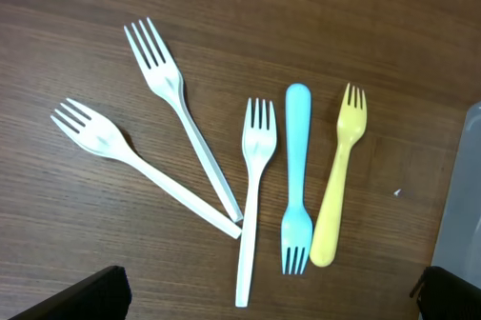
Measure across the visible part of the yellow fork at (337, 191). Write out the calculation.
Physical size ≈ 16.0 cm
Edges: (321, 267), (359, 88)
Size in the image = √((359 - 321)² + (267 - 88)²) = 183 px
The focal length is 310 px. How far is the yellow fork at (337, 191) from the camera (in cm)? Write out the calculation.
Distance = focal length × physical size / size in the image = 310 × 16.0 / 183 = 27.1 cm
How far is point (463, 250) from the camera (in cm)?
27.8
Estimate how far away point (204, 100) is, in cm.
25.5
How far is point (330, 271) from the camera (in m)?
0.256
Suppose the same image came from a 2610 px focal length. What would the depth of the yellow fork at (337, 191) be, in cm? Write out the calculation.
Distance = focal length × physical size / size in the image = 2610 × 16.0 / 183 = 228.2 cm
